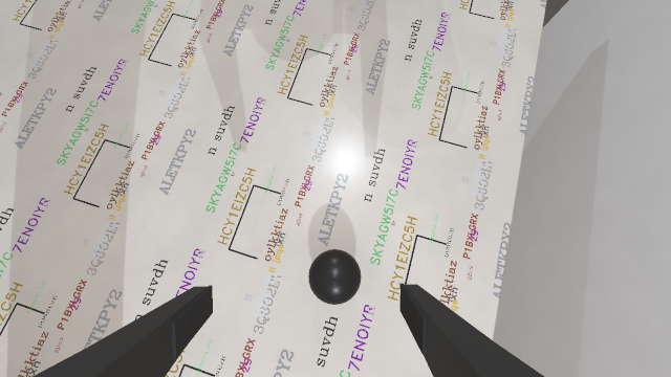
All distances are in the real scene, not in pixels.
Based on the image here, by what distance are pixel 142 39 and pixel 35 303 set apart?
26.1 centimetres

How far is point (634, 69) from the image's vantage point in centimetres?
47.0

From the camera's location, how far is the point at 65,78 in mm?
255

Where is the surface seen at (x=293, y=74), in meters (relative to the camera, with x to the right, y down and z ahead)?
(-0.043, -0.114, 0.254)

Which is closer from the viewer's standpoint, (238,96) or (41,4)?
(238,96)

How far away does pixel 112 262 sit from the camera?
8.51 inches

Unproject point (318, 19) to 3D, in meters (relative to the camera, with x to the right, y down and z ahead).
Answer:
(-0.018, -0.179, 0.269)

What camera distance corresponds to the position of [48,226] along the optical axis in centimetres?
22.3

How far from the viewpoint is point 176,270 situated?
21.4cm

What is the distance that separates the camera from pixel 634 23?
499 mm

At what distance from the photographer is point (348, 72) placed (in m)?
0.25

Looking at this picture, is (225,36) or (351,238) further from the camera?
(225,36)

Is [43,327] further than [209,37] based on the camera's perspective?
No

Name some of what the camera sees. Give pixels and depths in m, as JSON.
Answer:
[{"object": "ball", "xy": [334, 276], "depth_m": 0.174}]

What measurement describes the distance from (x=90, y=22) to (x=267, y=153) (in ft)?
0.81

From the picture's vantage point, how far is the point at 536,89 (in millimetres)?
756

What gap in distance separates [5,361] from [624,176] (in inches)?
31.62

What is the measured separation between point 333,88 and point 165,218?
19.6cm
